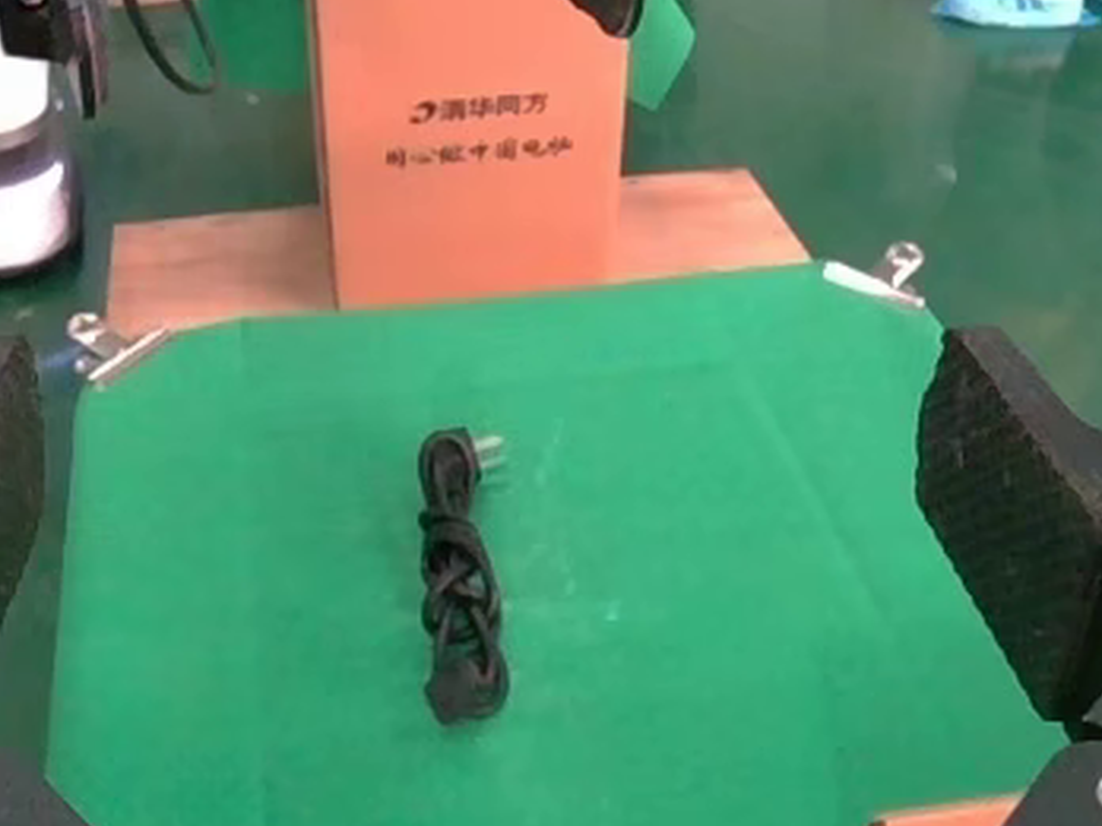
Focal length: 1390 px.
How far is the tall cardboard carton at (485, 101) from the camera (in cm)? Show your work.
Real size ≈ 40.2 cm
Opposite edges: (322, 108), (625, 96)
Apparent size = √((625 - 322)² + (108 - 96)²) = 303 px
Distance from the camera = focal length × real size / apparent size = 1390 × 40.2 / 303 = 184.4 cm
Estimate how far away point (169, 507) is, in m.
0.841
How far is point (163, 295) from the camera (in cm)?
221.9
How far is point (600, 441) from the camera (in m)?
0.884
